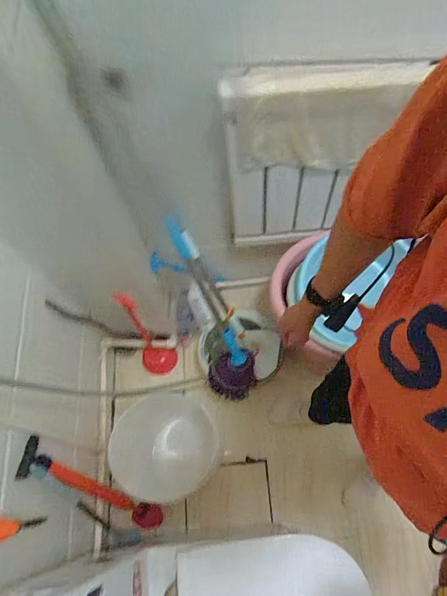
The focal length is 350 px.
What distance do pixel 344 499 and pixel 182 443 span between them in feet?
2.107

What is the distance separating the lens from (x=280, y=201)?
1147mm

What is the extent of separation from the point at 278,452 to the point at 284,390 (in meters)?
0.243

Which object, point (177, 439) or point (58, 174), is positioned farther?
point (177, 439)

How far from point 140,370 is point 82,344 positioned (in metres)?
0.261

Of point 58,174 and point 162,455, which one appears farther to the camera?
point 162,455

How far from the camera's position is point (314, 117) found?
0.886 metres

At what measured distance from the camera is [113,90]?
91.9cm

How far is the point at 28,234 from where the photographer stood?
104.1 cm

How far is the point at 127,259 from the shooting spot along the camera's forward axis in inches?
49.92

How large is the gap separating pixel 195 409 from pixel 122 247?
612mm

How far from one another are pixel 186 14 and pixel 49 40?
0.300 metres

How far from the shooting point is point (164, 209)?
3.990 ft

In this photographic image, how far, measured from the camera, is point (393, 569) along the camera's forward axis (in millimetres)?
1037

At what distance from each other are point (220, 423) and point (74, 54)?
109.5 centimetres

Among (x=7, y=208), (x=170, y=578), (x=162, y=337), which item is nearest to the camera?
(x=170, y=578)

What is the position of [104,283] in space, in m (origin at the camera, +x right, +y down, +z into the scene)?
(-0.380, -0.028, 1.250)

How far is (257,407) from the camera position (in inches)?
51.78

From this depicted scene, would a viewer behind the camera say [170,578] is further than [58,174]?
No

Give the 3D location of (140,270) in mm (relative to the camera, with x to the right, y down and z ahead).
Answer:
(-277, -76, 1309)

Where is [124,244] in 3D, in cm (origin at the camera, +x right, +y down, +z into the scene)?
(-30.5, -15.1, 123.1)

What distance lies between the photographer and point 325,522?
112.2 cm

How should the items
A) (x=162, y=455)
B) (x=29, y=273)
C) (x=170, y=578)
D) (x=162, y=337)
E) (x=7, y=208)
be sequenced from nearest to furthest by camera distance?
(x=170, y=578)
(x=7, y=208)
(x=29, y=273)
(x=162, y=455)
(x=162, y=337)
